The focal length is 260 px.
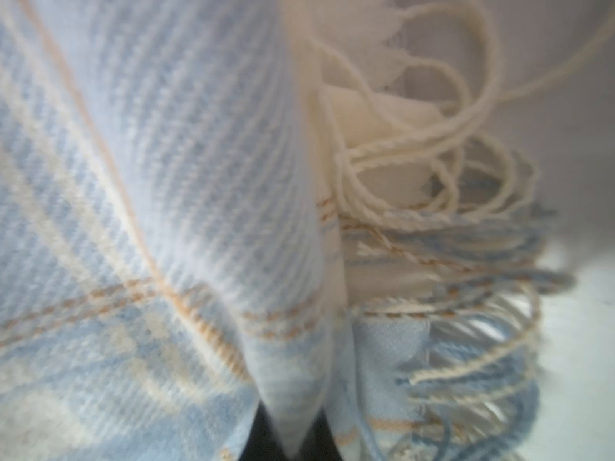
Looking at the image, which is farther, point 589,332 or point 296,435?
point 589,332

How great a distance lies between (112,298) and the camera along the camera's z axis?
0.066 meters

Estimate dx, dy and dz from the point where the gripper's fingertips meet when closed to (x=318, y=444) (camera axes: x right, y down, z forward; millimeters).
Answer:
(9, -3, -34)

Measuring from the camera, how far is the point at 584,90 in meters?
0.082

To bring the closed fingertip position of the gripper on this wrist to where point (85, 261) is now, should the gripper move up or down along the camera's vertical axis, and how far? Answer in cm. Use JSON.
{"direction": "up", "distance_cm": 4.2}

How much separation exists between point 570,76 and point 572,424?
123 mm

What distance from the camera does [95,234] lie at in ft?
0.195

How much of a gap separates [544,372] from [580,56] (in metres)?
0.107

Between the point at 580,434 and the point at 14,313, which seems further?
the point at 580,434

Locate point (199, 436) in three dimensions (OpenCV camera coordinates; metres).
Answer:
(-0.038, 0.068, 0.089)

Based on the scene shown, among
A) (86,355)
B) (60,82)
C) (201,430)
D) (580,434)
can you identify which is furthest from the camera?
(580,434)

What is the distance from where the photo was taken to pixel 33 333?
0.200 ft

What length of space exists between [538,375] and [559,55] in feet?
0.363

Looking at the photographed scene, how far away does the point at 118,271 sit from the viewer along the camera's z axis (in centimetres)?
6.4

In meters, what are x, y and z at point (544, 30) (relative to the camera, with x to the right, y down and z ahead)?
(0.070, -0.055, 0.081)

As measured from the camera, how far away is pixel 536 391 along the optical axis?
11.5 cm

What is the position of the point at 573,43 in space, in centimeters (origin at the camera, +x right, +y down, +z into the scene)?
(7.6, -5.0, 8.0)

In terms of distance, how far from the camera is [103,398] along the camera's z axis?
7.1cm

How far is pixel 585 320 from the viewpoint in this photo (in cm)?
9.9

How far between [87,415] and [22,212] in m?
0.056

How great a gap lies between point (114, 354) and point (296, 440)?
55 mm

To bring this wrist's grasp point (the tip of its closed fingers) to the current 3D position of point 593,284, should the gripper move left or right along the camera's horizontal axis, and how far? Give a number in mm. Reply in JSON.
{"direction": "right", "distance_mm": 103}

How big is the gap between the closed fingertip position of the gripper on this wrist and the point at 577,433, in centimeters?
11.8

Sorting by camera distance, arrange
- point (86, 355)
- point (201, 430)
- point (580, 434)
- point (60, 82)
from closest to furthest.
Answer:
point (60, 82) → point (86, 355) → point (201, 430) → point (580, 434)

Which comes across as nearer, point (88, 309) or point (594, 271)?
point (88, 309)

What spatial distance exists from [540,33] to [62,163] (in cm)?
13.3

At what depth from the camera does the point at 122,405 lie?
74 millimetres
